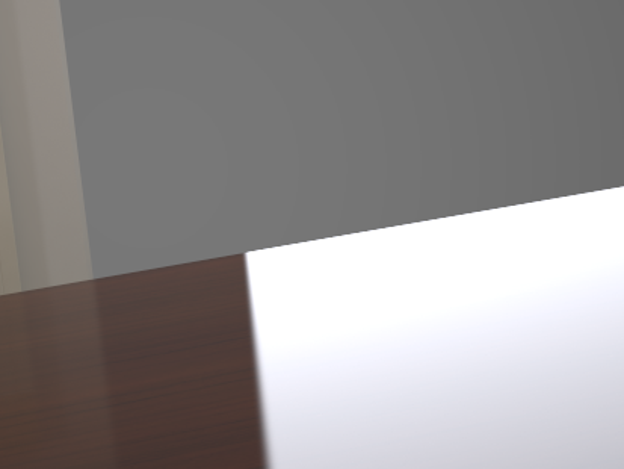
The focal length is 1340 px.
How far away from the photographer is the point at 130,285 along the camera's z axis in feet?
4.51

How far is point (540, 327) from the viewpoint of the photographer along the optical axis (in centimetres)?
116

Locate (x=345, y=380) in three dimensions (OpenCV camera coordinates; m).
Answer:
(0.02, 0.11, 1.08)

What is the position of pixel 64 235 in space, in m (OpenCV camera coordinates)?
(-0.73, 0.01, 3.94)

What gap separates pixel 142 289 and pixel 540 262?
1.27 feet

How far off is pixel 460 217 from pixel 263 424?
566 mm

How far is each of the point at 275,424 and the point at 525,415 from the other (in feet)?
0.58

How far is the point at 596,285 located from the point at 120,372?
1.42ft

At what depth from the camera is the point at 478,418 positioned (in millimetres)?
996

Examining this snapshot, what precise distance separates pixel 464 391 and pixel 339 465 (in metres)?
0.15

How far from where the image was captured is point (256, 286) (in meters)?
1.33

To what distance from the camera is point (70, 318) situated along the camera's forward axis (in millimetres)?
1286

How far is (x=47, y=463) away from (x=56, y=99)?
2.97 metres

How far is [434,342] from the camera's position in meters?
1.15

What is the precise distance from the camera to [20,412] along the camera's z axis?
42.1 inches

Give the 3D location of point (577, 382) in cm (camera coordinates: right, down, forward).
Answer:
(19, 10, 105)

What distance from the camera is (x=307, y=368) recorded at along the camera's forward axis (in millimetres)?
1113

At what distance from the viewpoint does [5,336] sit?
125 cm
